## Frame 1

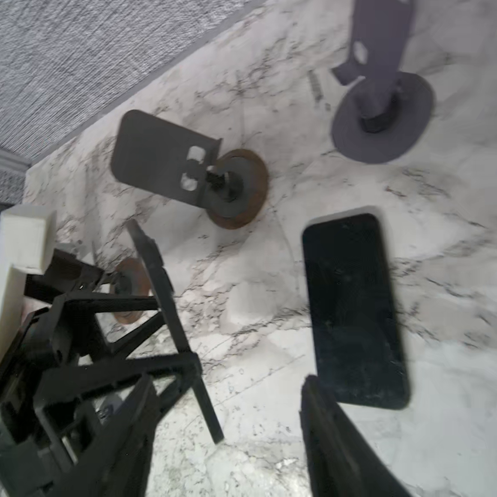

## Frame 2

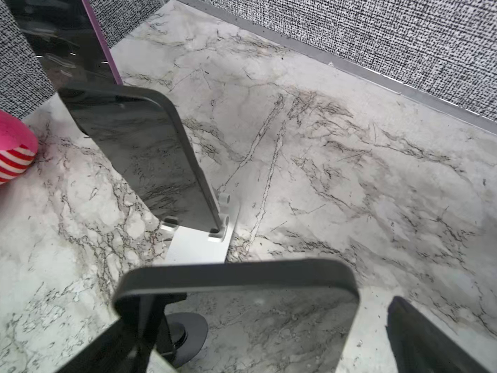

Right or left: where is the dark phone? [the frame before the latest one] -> right
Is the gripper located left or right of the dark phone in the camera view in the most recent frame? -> right
